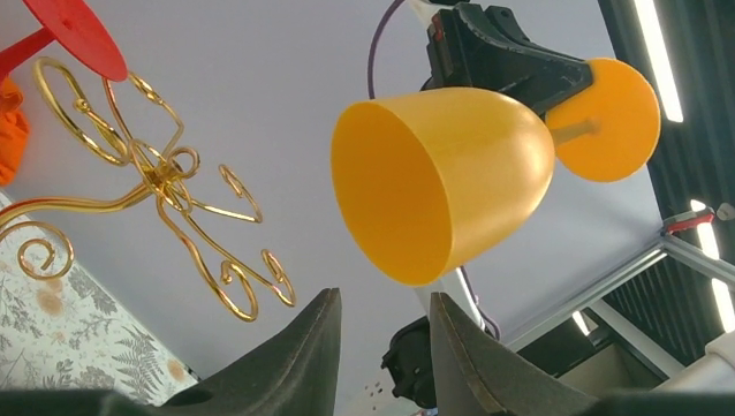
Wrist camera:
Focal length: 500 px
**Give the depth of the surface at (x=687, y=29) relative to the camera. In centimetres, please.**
234.9

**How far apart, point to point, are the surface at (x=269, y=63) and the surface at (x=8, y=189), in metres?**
0.432

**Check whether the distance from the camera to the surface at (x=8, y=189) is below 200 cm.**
yes

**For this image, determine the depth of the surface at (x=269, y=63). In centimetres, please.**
80.6

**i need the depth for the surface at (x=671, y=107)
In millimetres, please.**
2760

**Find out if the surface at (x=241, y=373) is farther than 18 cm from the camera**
no

